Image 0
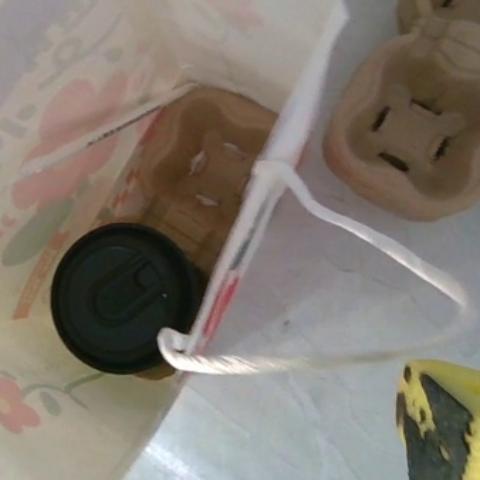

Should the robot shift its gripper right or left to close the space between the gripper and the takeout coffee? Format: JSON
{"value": "left"}
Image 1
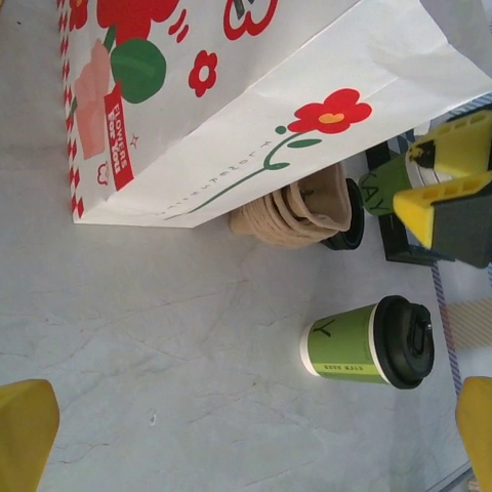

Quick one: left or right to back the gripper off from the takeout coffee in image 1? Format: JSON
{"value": "left"}
